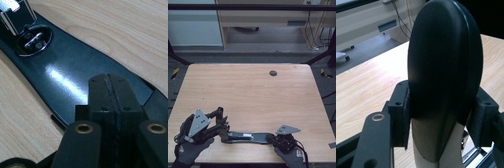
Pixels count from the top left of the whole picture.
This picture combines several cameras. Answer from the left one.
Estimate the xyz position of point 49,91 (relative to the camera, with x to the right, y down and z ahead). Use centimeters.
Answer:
(-2.0, 0.4, 12.9)

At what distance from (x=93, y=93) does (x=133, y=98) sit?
1.5 cm

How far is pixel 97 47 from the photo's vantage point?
0.514 feet

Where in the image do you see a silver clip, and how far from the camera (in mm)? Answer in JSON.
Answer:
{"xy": [1, 1], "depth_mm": 133}

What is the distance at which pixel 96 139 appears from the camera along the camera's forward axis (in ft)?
0.208

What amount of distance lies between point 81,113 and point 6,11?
0.079m

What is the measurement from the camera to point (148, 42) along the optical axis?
150mm

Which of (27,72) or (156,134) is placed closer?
(156,134)

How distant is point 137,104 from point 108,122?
12 millimetres

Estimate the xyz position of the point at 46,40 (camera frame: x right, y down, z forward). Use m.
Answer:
(-0.025, -0.029, 0.147)

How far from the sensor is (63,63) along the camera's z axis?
136 millimetres

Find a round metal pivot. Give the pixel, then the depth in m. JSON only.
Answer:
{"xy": [34, 41], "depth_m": 0.146}

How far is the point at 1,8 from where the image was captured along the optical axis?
0.420 ft

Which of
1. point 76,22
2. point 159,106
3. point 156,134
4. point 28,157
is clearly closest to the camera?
point 156,134

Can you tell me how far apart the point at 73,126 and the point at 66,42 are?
0.085 metres

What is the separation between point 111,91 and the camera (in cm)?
8.8

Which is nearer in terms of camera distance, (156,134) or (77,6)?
(156,134)

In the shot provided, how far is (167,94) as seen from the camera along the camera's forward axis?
12.8cm

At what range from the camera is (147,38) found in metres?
0.152
